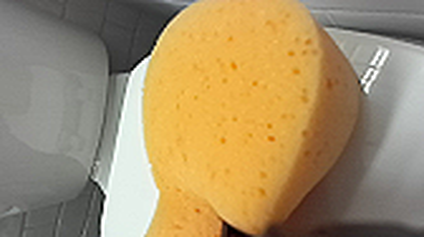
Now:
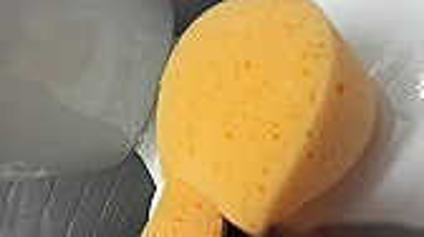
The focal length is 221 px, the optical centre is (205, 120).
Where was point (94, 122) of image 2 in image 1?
[51, 157]
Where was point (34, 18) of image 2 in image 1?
out of view
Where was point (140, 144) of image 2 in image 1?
[96, 171]
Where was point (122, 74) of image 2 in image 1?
[71, 113]
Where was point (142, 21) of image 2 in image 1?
[85, 67]
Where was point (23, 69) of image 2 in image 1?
out of view
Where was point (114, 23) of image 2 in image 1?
[59, 73]
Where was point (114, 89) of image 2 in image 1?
[66, 126]
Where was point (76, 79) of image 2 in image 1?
[29, 122]
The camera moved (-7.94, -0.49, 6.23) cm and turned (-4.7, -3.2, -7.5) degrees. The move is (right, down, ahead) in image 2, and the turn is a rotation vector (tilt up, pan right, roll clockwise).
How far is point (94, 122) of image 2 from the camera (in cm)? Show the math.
Match in image 1: (51, 157)
Lens distortion: small
Without the rotation = (51, 157) rotated by (4.7, 3.2, 7.5) degrees = (67, 119)
Shift in x = 67 - 94 = -27 px
Pixels from centre = 67 - 205 = -138 px
Depth = (focal length · move right - pixels from centre · move ahead) / shift = (221 · (-7.94) - (-138) · 6.23) / (-27) = (-1754.74 - (-859.74)) / (-27) = -895 / (-27) = 33.1 cm
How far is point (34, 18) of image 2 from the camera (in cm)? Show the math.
Match in image 1: out of view, so can't triangulate
Depth by eye ≈ 23.6 cm
